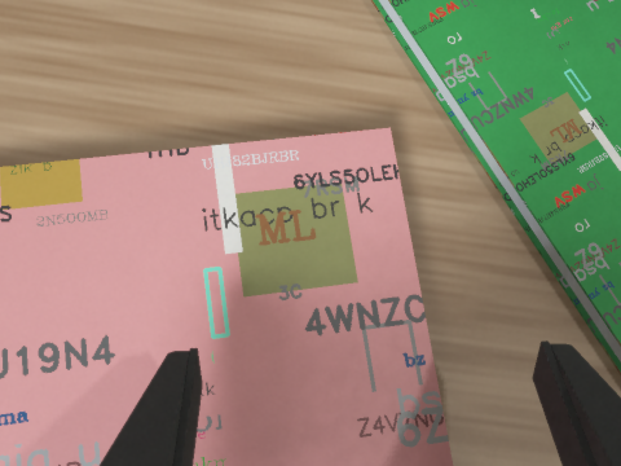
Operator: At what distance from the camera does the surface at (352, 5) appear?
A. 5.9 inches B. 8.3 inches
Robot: B
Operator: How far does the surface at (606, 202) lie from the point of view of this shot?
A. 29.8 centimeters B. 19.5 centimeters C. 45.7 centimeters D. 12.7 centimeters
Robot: B
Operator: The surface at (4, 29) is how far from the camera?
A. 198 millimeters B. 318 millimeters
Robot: A
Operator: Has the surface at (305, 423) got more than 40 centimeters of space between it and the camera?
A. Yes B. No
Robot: B
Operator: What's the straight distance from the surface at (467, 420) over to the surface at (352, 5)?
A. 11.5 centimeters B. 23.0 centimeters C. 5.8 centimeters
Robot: A
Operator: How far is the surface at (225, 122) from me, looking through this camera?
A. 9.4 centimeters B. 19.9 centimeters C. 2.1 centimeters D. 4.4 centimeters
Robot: B
